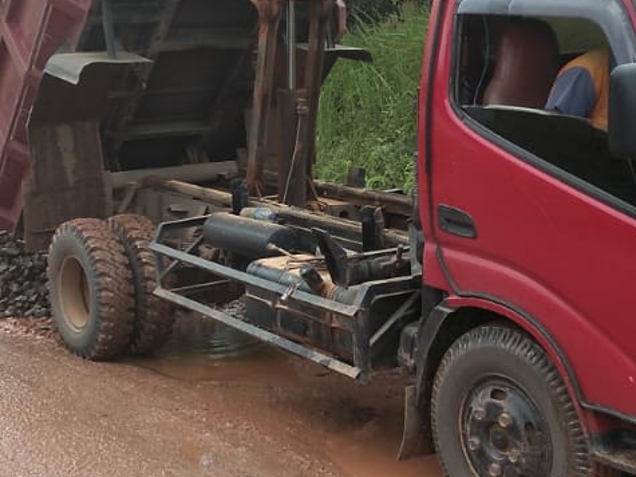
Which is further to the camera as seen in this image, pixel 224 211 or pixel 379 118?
pixel 379 118

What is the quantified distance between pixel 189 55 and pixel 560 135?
3.99 metres

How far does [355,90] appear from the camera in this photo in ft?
44.3

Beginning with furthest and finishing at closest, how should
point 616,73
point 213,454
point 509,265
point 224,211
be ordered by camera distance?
1. point 224,211
2. point 213,454
3. point 509,265
4. point 616,73

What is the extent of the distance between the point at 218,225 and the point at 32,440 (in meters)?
1.54

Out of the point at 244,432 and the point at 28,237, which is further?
the point at 28,237

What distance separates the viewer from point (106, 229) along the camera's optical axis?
7239mm

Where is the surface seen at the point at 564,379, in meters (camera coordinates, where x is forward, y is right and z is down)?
(4.18, 0.89, 0.51)

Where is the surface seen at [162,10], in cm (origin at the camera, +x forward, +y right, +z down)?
(716, -96, -142)

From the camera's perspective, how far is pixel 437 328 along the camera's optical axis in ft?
15.6

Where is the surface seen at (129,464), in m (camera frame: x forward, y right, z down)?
(5.45, -0.88, 1.05)

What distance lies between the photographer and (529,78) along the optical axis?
4.48 metres

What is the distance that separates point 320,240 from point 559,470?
2.01 meters

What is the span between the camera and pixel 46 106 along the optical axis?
7.28 metres

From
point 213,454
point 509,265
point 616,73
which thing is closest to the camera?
point 616,73

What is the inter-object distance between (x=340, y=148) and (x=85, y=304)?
6.19m

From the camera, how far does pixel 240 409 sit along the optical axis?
627 cm

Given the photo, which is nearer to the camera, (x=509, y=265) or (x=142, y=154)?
(x=509, y=265)

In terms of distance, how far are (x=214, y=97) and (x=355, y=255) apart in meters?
2.86

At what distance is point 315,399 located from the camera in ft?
21.0

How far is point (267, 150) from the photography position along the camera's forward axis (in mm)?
7238

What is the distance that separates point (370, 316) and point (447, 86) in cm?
112

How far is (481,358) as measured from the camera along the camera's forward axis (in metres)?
4.53
